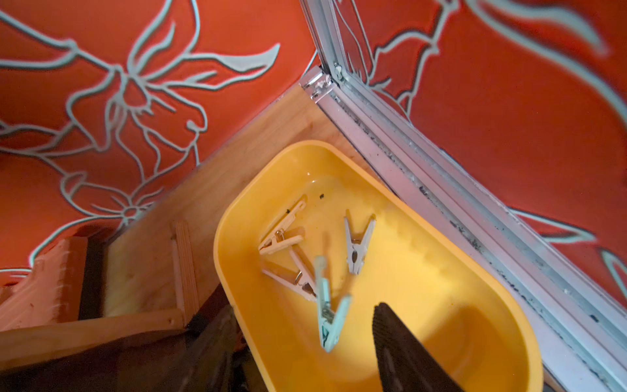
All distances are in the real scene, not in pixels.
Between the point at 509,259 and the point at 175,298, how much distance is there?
397 mm

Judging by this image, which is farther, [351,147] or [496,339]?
[351,147]

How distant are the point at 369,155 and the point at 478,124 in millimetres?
116

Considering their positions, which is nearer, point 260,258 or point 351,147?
point 260,258

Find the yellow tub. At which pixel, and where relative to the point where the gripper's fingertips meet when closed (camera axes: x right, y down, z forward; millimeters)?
[441, 288], offset (116, 28, 95)

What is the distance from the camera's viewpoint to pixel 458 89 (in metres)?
0.206

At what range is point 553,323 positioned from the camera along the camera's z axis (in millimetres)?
177

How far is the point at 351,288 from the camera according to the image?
219 mm

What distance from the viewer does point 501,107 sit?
17.8 cm

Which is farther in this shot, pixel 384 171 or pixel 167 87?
pixel 167 87

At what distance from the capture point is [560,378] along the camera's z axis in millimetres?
154

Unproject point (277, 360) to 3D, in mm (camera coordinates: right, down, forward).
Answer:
(-24, 129, 179)

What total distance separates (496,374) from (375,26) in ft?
1.032

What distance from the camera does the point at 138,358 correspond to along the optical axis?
187mm

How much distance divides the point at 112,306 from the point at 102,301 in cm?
3.2

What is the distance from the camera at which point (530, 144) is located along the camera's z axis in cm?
17.4

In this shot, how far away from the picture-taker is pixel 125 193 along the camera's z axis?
0.394 metres

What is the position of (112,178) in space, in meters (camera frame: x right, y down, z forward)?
(-0.324, -0.020, 0.366)
